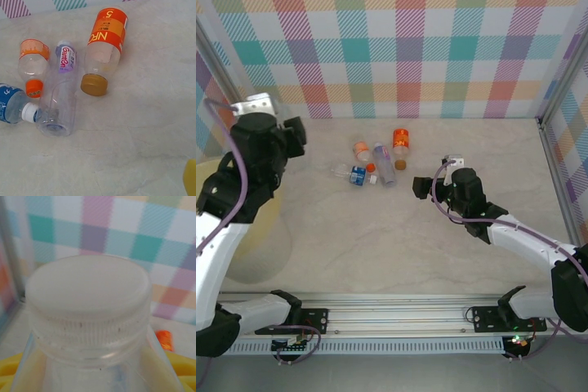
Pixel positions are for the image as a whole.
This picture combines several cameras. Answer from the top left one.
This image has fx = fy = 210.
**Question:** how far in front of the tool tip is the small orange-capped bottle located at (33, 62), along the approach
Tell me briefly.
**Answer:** Around 28.7cm to go.

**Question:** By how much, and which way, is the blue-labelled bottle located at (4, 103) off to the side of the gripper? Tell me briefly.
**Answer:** Around 11.5cm left.

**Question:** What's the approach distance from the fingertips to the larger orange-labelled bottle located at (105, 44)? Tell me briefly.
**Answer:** Around 26.2cm forward.

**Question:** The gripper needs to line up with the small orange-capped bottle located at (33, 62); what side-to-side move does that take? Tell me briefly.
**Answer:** 7.7cm left, approximately.

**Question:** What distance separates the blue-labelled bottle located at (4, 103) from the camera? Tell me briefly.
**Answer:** About 32.9cm from the camera.

